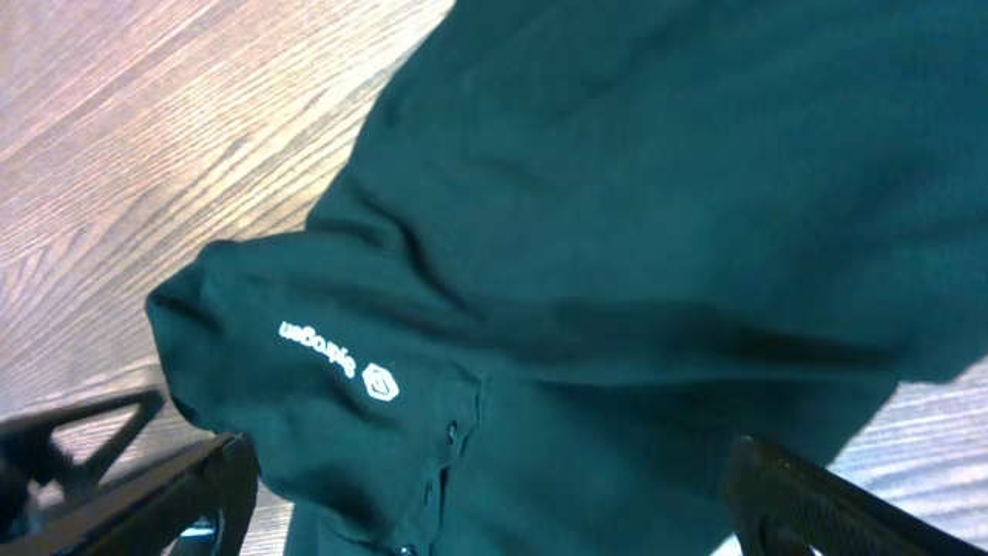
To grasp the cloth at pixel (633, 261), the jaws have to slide right.
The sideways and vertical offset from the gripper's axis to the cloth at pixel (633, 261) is 70 mm to the right and 25 mm down.
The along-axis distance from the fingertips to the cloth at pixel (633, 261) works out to 156 mm.
